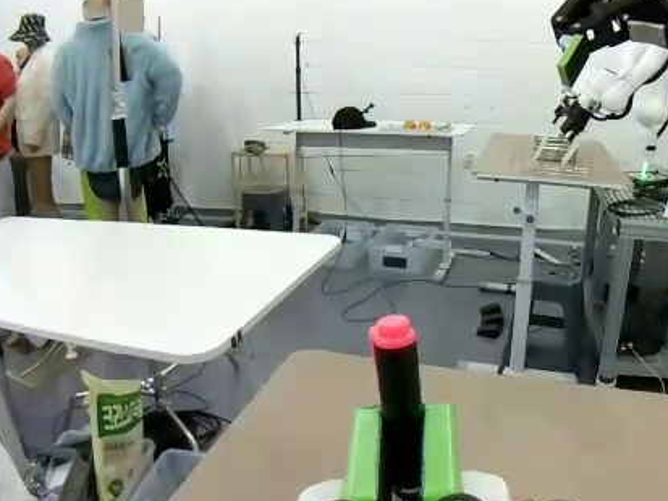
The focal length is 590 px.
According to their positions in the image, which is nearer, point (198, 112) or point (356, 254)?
point (356, 254)

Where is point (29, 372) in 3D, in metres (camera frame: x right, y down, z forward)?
(-1.558, 0.587, 2.673)

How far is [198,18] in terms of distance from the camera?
4302 millimetres

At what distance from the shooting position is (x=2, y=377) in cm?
175.7

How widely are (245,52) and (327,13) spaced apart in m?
0.708

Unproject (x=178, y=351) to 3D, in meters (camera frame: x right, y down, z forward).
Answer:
(-0.226, 0.142, 0.821)

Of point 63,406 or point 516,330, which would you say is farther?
point 63,406

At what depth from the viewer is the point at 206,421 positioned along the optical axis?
2209 millimetres

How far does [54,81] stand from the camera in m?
2.439

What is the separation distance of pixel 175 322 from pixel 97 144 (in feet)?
6.221

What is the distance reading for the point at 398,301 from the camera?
323.1 cm

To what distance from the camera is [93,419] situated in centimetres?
166.3

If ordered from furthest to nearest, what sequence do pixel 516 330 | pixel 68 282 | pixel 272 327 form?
pixel 272 327 → pixel 516 330 → pixel 68 282

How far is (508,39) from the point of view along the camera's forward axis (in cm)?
363.5

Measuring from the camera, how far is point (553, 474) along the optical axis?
542 mm

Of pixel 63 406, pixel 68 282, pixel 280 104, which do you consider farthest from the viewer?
pixel 280 104

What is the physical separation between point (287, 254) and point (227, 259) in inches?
4.88

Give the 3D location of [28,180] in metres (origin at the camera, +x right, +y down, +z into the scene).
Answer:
(-1.932, -0.460, 3.355)

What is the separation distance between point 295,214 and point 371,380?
125.12 inches

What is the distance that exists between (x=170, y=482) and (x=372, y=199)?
276.4cm

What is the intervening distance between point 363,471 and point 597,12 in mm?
422

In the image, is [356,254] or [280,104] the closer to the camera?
[356,254]

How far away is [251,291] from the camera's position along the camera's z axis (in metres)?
1.029
